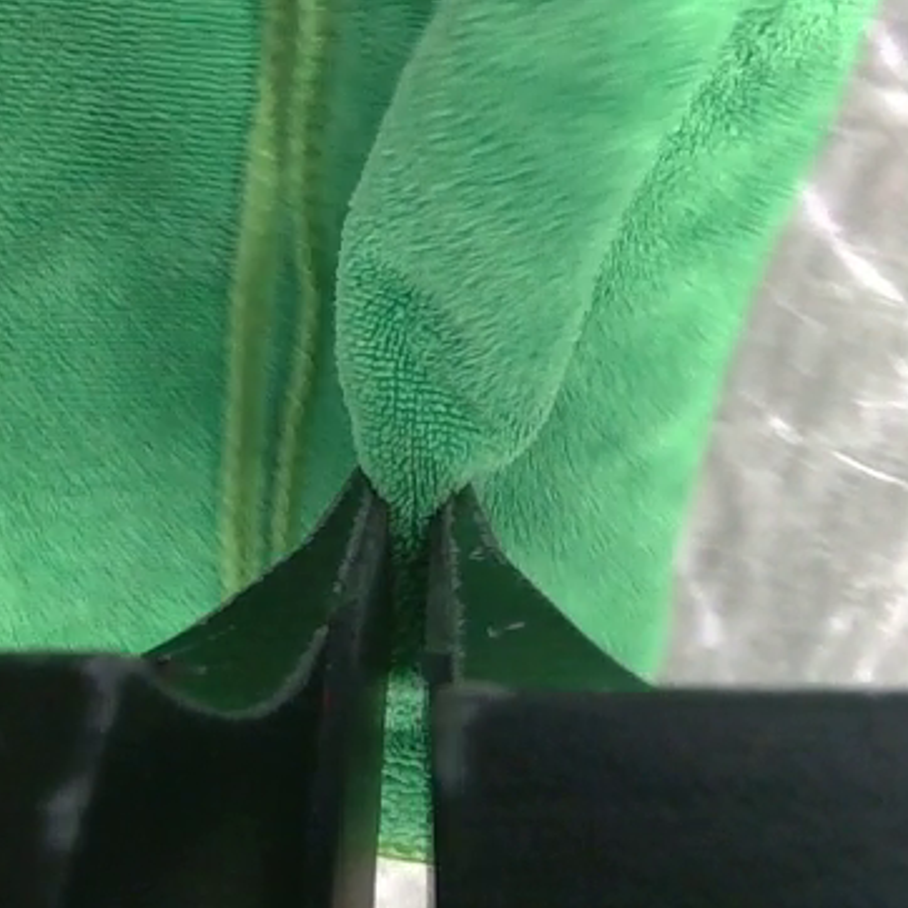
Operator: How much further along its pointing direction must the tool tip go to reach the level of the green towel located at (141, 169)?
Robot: 30 millimeters
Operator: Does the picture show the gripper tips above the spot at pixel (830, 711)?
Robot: Yes
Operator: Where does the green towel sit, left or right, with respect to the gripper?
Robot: Left
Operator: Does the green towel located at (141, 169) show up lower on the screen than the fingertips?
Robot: No
